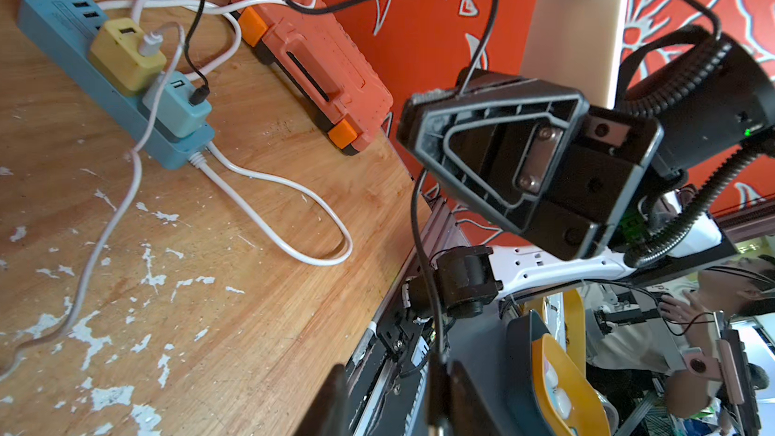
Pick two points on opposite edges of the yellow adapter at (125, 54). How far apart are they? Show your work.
Actual span ≈ 4.6 cm
Opposite edges: (104, 76), (142, 38)
Apparent span = √((142 - 104)² + (76 - 38)²) = 54 px
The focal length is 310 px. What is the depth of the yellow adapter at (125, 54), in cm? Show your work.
Depth = focal length · actual span / apparent span = 310 · 4.6 / 54 = 26.4 cm
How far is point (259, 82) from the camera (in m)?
0.452
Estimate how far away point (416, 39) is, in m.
0.667
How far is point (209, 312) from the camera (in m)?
0.286
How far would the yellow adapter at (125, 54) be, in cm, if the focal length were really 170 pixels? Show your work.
Depth = focal length · actual span / apparent span = 170 · 4.6 / 54 = 14.5 cm
